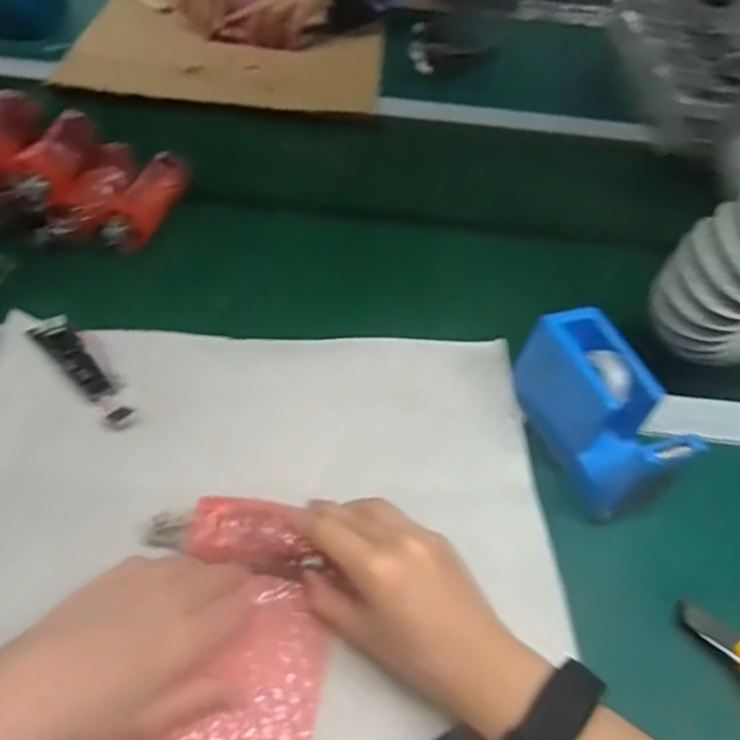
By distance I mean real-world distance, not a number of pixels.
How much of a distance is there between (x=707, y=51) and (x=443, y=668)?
89.7cm

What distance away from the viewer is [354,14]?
3.024 feet

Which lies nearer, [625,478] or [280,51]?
[625,478]

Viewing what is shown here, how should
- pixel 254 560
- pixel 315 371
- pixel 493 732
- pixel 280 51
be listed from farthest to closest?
pixel 280 51 → pixel 315 371 → pixel 254 560 → pixel 493 732

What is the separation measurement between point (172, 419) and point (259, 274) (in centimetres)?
23.1

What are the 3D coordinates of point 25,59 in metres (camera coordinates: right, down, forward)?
(-0.488, -0.438, 0.893)

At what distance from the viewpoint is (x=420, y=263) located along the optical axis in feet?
2.060

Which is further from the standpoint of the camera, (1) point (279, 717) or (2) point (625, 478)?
(2) point (625, 478)

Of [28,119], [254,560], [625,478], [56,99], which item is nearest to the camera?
[254,560]

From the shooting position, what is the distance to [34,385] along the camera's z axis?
0.438 metres

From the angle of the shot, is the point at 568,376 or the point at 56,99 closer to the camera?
the point at 568,376

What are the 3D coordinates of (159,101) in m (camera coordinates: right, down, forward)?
(-0.256, -0.323, 0.769)

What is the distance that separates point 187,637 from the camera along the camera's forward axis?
11.53 inches

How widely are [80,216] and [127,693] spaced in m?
0.433

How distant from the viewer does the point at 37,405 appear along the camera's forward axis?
43.0cm

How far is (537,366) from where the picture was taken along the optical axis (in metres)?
0.468

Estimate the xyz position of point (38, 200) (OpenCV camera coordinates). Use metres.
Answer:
(-0.288, -0.147, 0.544)

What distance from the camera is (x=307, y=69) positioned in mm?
815

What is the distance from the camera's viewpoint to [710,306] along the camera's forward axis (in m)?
0.427

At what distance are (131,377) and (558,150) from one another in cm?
55.8

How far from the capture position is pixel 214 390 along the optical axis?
1.545ft

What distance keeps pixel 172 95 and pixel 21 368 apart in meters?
0.463

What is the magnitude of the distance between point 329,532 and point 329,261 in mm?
361
